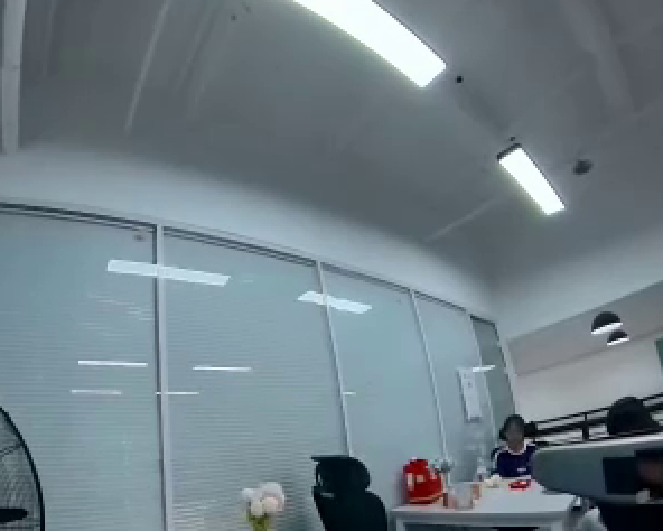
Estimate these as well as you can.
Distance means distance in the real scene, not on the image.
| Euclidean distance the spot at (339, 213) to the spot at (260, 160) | 0.8 meters |
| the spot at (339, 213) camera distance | 3.0 meters |
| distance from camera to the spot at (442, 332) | 3.4 meters |
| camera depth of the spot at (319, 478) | 1.4 meters |
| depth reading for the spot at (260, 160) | 2.6 meters |
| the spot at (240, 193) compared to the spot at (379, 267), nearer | The spot at (240, 193) |
